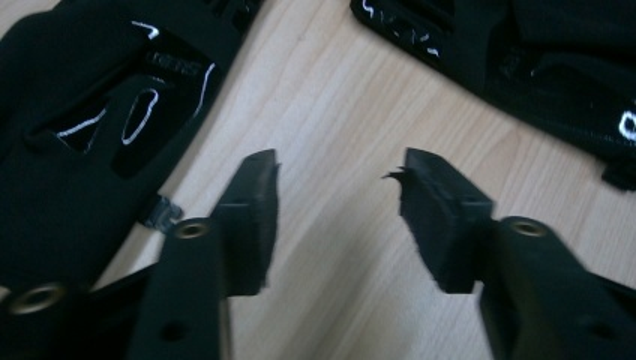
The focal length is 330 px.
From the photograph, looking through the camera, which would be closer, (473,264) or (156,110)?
(473,264)

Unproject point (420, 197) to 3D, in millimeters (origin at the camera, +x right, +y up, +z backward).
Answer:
(29, -5, -93)

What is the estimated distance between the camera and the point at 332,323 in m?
0.116

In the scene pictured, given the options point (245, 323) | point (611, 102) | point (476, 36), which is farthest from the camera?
point (476, 36)

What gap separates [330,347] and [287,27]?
0.503ft

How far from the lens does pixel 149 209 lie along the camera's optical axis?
5.12 inches

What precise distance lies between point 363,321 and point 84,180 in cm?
12.3

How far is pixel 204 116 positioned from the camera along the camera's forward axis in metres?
0.148

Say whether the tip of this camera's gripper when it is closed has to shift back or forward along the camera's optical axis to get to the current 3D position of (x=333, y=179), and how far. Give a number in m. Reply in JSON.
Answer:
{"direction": "forward", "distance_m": 0.027}

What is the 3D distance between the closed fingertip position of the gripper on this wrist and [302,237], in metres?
0.031

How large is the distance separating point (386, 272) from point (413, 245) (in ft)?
0.050

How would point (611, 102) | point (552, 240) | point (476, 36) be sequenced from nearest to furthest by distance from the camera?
point (552, 240) < point (611, 102) < point (476, 36)

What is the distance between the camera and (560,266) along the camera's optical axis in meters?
0.061

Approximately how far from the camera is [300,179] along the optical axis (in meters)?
0.138

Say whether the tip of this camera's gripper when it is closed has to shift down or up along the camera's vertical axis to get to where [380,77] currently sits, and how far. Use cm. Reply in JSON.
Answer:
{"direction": "up", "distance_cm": 5.2}

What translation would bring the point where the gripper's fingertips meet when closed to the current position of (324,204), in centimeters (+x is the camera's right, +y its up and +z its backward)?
(-0.7, -0.8, -2.2)

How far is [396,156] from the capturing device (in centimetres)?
14.2

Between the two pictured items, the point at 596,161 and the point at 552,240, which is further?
the point at 596,161

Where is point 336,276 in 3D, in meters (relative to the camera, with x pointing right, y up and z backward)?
(0.007, -0.036, -0.123)

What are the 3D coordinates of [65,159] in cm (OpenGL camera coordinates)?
(-10.5, 0.8, -13.4)

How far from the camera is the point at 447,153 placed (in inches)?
5.62

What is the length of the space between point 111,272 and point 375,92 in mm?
135

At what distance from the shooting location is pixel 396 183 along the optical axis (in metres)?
0.137

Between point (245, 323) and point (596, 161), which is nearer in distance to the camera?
point (245, 323)

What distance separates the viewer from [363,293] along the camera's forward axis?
0.120 meters

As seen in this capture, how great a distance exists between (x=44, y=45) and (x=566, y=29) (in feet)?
0.787

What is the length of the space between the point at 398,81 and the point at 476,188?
92 mm
